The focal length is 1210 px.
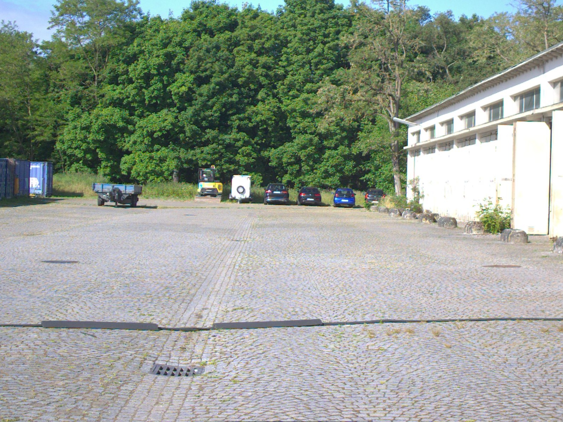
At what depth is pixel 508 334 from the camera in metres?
12.6

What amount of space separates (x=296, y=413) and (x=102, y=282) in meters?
10.00

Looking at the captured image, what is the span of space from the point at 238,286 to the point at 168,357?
7460mm

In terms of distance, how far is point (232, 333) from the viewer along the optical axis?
1291 centimetres

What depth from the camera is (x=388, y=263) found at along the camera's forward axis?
24.1 meters

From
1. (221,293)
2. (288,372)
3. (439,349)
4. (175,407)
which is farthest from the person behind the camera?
(221,293)

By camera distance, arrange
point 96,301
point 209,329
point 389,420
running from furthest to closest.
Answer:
point 96,301 > point 209,329 > point 389,420

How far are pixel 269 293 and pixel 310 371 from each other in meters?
7.16

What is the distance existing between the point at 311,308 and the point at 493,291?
11.9ft

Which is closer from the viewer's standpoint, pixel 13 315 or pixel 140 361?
pixel 140 361

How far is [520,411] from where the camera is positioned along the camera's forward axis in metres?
8.32

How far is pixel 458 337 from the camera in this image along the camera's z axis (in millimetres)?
12474

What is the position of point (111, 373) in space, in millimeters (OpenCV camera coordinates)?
(-1419, 1349, 10047)

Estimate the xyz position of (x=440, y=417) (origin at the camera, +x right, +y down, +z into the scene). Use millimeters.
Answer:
(1076, 1390, 8180)

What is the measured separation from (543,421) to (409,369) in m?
2.52

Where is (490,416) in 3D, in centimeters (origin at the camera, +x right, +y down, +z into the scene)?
(142, 139, 818)

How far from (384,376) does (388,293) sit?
7404 mm

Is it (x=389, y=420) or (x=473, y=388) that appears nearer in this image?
(x=389, y=420)

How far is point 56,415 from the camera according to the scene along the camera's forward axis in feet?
26.5

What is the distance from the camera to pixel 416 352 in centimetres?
1138

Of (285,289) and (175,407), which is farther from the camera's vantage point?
(285,289)

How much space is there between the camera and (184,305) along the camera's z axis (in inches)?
614

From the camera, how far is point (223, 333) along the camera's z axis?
42.3 feet
